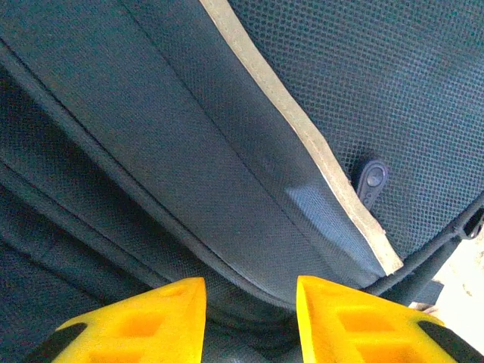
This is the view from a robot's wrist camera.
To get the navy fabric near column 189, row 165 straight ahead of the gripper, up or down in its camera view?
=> up
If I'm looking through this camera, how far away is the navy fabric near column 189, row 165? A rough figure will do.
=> 4in
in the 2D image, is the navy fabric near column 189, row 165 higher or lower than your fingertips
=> higher
